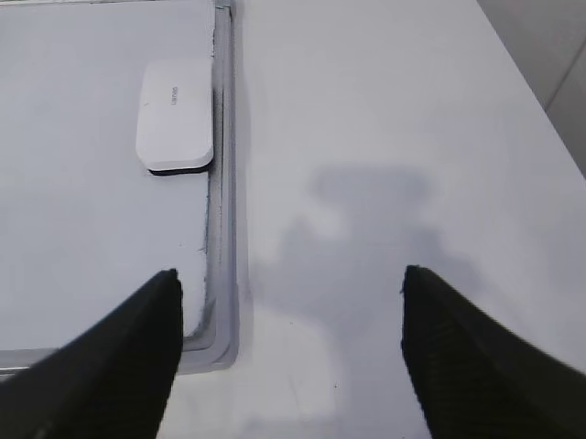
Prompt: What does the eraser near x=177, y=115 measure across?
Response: 6.2 cm.

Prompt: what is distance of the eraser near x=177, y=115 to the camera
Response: 37.7 cm.

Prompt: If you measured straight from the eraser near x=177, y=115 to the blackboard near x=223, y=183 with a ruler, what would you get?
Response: 6.9 cm.

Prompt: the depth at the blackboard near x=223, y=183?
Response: 37.3 cm.

